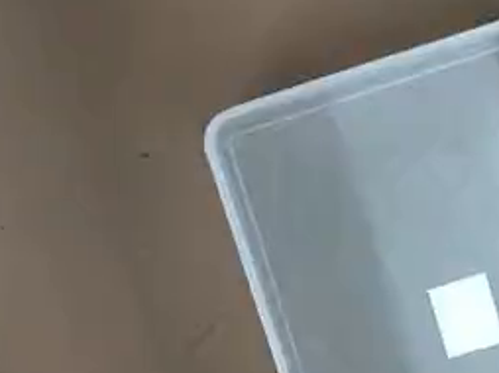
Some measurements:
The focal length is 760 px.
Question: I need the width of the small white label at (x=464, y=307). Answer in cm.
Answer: 3.6

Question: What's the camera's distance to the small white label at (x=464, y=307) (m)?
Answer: 0.456

